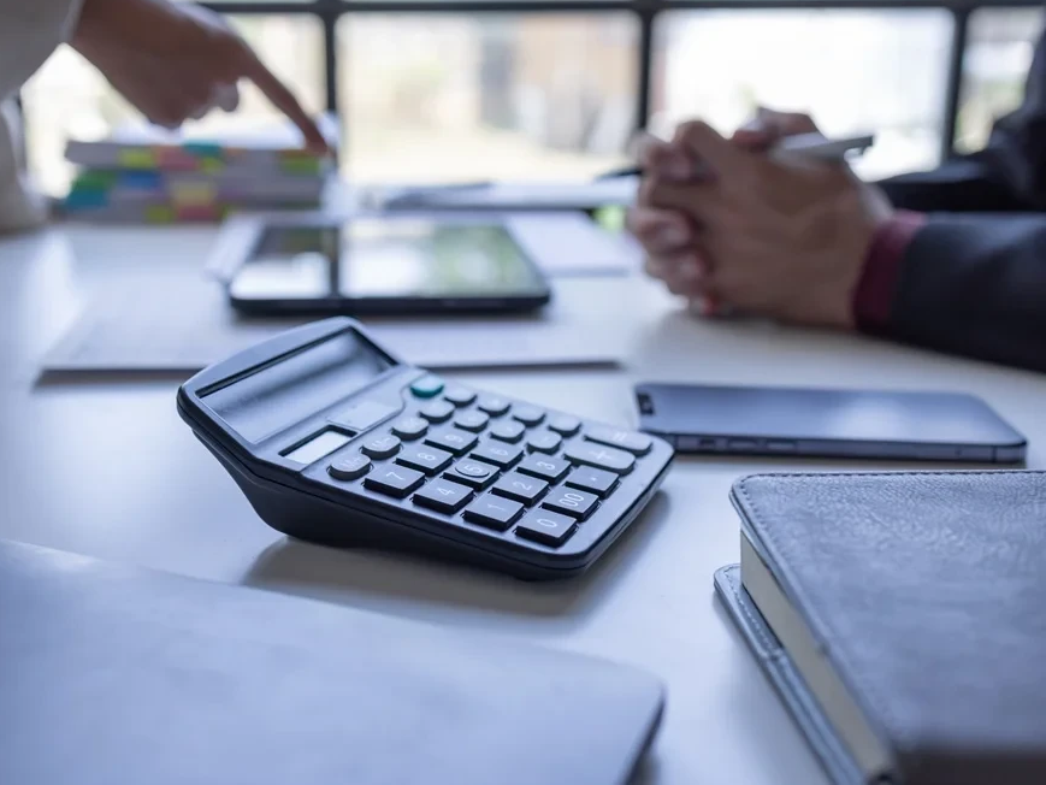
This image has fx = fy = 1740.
### Let me know the length of the black calculator near (418, 455). I need it in meters.
0.168 metres.

### Give the true size of the smartphone near (828, 424) along its longest axis. I need it in meters.
0.151 metres.

### For the pen, is its width over 0.02 metres? Answer yes or no.
No.

### How long is the pen, measured along its longest visible side (meters)?
0.136 metres.

### Could you tell me how long the white paper near (217, 331) is in the real world (meters)?
0.265 metres.

### What depth does the camera see the smartphone near (828, 424) at (meters)?
0.684 metres.

